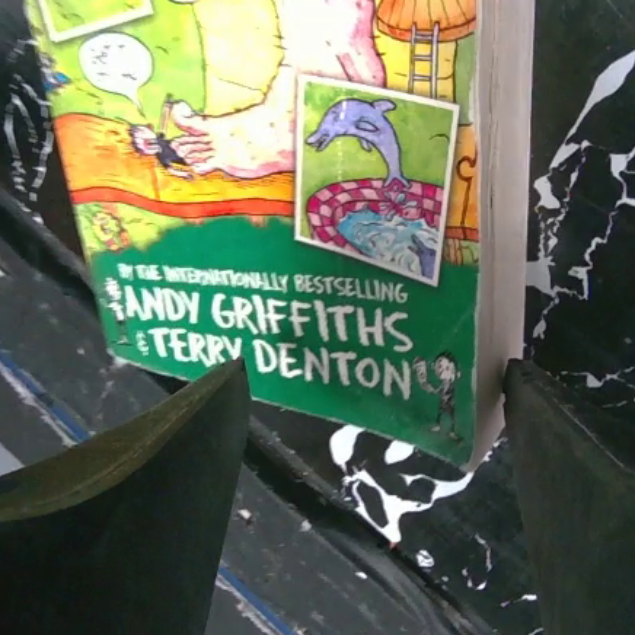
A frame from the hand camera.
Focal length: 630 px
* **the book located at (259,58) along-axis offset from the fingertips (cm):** 4.5
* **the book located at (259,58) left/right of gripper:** left
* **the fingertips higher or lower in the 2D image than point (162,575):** higher
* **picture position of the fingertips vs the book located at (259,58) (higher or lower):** lower
